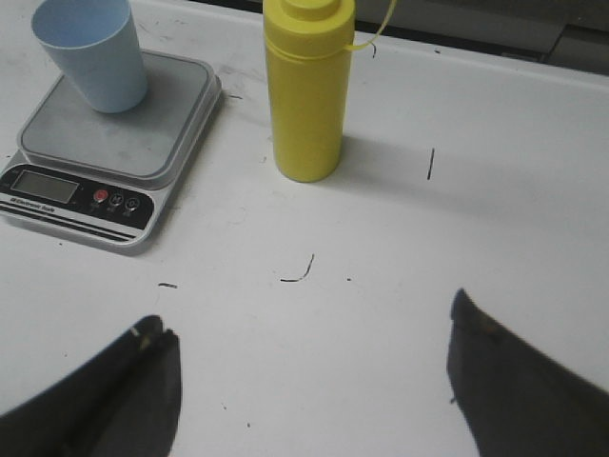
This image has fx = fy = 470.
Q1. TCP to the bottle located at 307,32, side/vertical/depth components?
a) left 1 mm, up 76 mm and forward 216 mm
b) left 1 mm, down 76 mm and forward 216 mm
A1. a)

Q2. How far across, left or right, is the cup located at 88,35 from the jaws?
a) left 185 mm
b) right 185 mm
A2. a)

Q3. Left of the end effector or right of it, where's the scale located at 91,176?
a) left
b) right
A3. a)

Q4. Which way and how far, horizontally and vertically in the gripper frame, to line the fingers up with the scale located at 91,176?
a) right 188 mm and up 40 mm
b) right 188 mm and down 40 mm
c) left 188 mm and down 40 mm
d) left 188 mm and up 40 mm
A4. c)

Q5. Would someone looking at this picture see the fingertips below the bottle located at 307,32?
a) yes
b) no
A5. a)

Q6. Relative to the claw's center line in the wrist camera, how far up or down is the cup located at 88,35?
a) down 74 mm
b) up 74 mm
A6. b)

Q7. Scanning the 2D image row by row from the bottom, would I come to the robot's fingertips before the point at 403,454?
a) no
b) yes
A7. a)

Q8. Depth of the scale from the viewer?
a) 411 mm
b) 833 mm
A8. a)

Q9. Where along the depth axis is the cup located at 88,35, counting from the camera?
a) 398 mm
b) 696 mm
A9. a)

